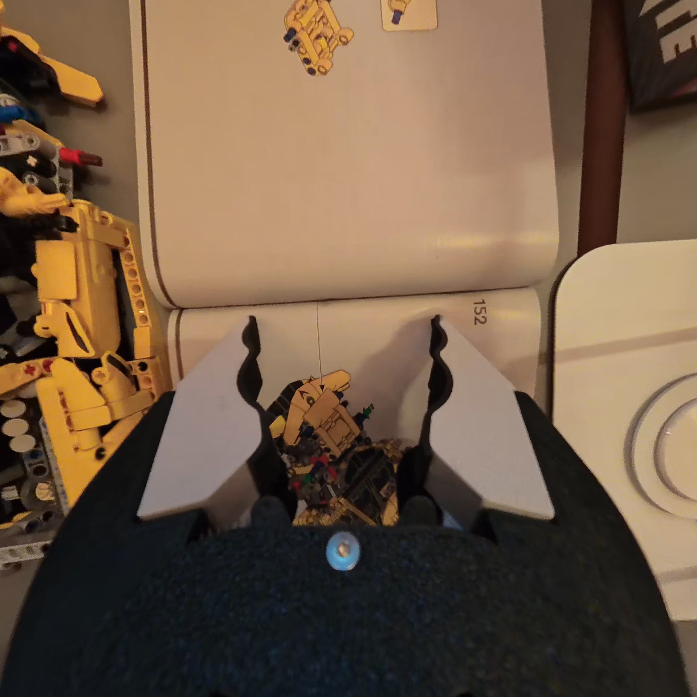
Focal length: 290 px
What distance separates the model @ [75, 301] from the camera?
A: 18 cm
B: 12 cm
-> B
what depth is the surface at [54, 63] at
A: 7 cm
B: 27 cm
C: 14 cm
-> C
camera to the surface at [380, 289] distance pls
A: 15 cm
B: 63 cm
C: 30 cm
-> A
